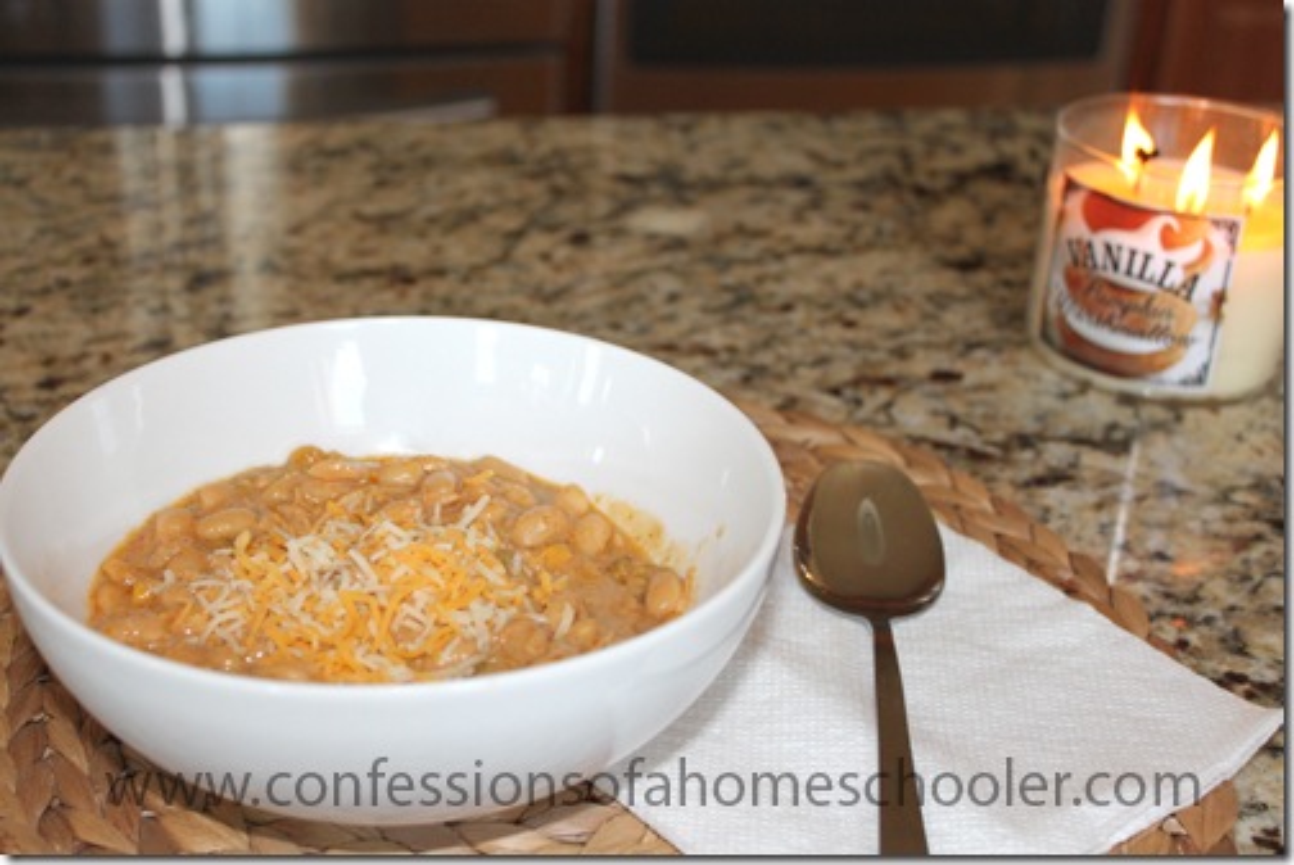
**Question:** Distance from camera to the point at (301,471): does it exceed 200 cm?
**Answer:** no

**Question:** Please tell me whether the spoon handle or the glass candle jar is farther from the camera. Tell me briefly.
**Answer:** The glass candle jar is the more distant one.

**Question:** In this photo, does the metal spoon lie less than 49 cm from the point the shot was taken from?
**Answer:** no

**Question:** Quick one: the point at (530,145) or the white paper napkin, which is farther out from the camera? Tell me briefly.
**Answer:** The point at (530,145) lies farther out.

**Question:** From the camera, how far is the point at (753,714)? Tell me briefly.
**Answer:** I'd estimate 67.4 cm.

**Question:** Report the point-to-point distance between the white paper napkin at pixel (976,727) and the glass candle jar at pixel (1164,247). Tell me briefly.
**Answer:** My estimate is 22.7 cm.

